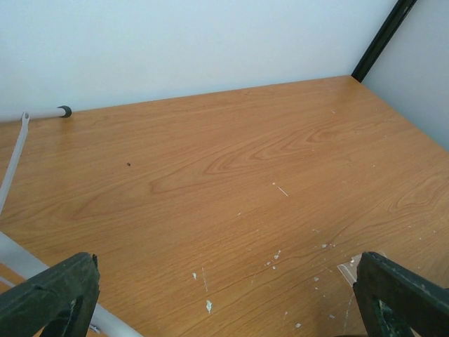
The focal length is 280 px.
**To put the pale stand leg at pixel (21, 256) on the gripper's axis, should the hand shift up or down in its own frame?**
Down.

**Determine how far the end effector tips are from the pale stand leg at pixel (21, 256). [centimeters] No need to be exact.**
Approx. 32 cm.

